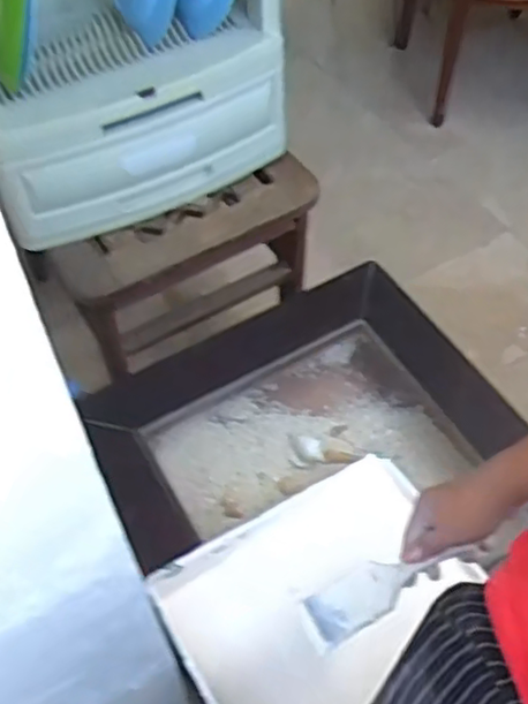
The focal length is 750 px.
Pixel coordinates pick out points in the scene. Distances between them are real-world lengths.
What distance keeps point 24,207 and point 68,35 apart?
271 mm

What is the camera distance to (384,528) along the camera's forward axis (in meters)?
0.933

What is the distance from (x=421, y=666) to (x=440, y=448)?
2.330ft

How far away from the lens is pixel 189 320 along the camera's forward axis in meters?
1.373

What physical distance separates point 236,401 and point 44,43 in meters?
0.609

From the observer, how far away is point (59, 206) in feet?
3.589

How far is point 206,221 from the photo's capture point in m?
1.189

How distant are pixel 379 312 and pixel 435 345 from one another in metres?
0.097

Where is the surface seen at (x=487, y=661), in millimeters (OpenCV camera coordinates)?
(125, 174, 442)

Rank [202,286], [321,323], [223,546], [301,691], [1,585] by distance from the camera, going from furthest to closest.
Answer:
[202,286] > [321,323] > [223,546] > [301,691] > [1,585]

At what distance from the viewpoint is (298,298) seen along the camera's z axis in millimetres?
1242

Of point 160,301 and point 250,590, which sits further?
point 160,301

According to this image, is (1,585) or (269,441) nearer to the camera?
(1,585)

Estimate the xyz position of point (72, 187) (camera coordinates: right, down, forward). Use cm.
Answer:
(-28.2, -24.2, 106.9)

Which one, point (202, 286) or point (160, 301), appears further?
point (202, 286)

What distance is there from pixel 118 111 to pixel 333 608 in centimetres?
70.2

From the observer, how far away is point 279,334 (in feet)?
3.994

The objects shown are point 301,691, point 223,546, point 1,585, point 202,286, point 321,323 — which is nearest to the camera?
point 1,585

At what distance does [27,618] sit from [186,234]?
2.504 ft

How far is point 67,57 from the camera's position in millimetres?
1073

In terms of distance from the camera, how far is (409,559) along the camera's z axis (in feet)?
2.257

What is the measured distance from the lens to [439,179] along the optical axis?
1884 millimetres

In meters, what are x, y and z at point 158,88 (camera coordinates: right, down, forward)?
(-0.152, -0.376, 1.039)
